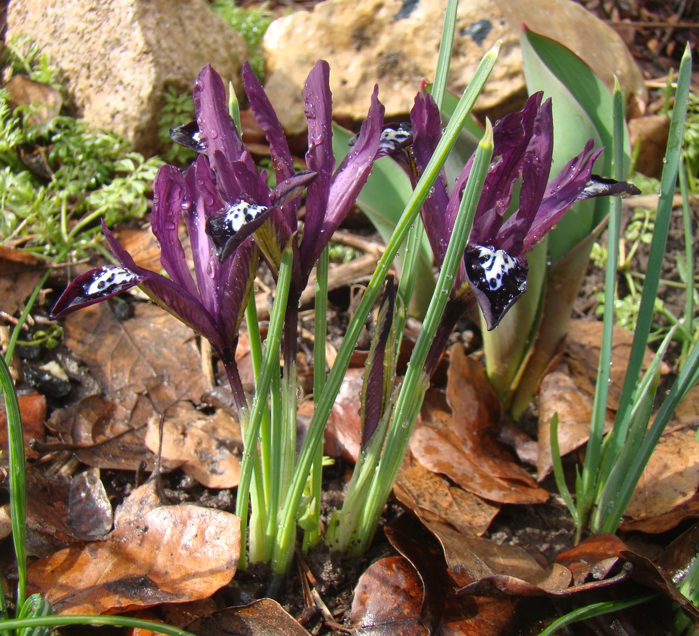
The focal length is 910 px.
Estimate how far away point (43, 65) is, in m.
0.377
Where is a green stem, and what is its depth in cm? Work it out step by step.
Position in the image: (607, 333)
Edge pixels: (579, 536), (617, 81)
Apparent span = sqrt((617 - 579)^2 + (536 - 81)^2) = 457 px
Real span ≈ 12.3 cm
Distance = focal length * real span / apparent span = 910 * 12.3 / 457 = 24.5 cm
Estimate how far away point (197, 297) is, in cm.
21.1
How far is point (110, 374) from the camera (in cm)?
30.8
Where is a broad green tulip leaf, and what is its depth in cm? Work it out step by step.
Position in the image: (571, 126)
Edge pixels: (556, 42), (587, 233)
Apparent span = sqrt((587 - 556)^2 + (233 - 42)^2) = 193 px
Real span ≈ 5.7 cm
Distance = focal length * real span / apparent span = 910 * 5.7 / 193 = 26.9 cm
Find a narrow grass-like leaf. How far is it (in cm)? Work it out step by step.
Position in the image: (364, 310)
Edge pixels: (272, 566), (498, 42)
Apparent span = sqrt((498 - 272)^2 + (566 - 42)^2) = 571 px
Real span ≈ 13.1 cm
Distance = focal length * real span / apparent span = 910 * 13.1 / 571 = 20.9 cm
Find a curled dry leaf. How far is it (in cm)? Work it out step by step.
Position in the image: (142, 563)
Edge pixels: (34, 590), (239, 537)
Apparent span = sqrt((239 - 34)^2 + (590 - 537)^2) = 212 px
Real span ≈ 5.3 cm
Distance = focal length * real span / apparent span = 910 * 5.3 / 212 = 22.8 cm
